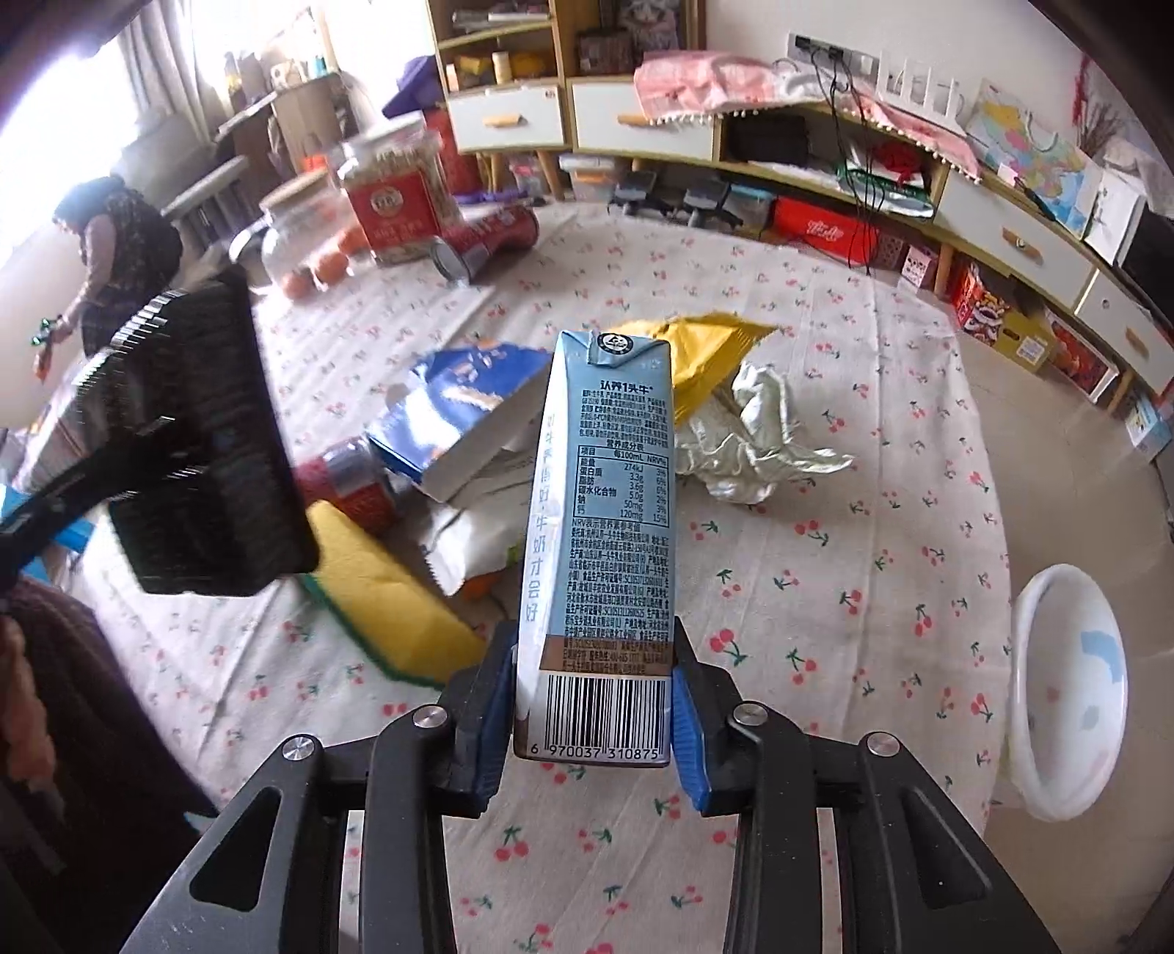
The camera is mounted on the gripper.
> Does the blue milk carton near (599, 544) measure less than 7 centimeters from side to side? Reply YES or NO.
YES
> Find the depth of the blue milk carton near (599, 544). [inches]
about 4.0 inches
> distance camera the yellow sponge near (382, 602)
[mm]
about 148 millimeters
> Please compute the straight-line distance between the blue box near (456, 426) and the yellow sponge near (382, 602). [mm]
about 87 millimeters
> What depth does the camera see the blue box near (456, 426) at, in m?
about 0.195 meters
